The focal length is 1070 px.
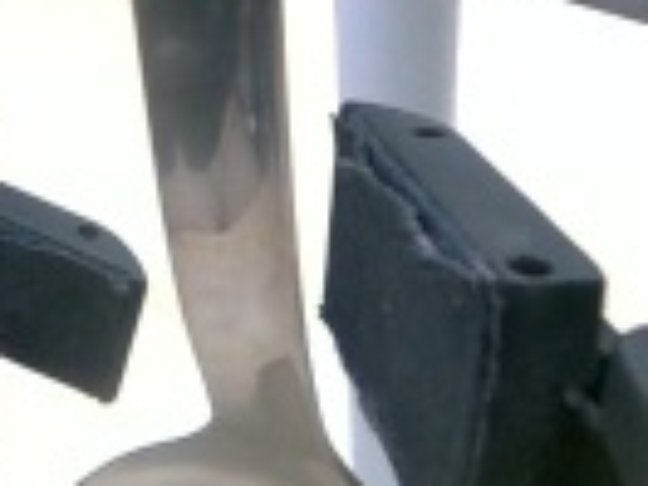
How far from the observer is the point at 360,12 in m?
0.162

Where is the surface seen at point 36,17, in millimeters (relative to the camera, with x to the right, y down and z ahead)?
(-159, -126, 574)

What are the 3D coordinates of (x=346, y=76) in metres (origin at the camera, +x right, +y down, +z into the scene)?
(0.003, -0.026, 0.172)

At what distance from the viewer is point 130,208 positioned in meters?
0.440

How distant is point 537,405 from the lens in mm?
85

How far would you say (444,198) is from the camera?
0.093m

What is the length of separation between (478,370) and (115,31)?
50.4 cm

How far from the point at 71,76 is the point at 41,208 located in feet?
1.287

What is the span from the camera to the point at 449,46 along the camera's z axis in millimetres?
169

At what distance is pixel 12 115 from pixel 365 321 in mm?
422

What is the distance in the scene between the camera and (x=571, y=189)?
1.452 feet

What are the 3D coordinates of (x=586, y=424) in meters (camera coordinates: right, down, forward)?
(0.018, 0.012, 0.083)

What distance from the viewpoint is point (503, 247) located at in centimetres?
8.5

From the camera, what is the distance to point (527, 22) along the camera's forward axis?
539 millimetres

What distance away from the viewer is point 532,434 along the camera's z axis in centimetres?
8.6
